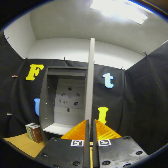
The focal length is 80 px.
Query: Work out how far point column 55, row 36 is from the camera's viewpoint. Give it in m. Format: JSON
Result: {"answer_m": 1.40}
Query: Which is nearer in depth, point column 117, row 34 or point column 27, row 83? Format: JSON
Result: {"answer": "point column 27, row 83"}
Query: How far is point column 101, row 34 from me, looking through this camera? Give it in m. Format: JSON
Result: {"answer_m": 1.35}
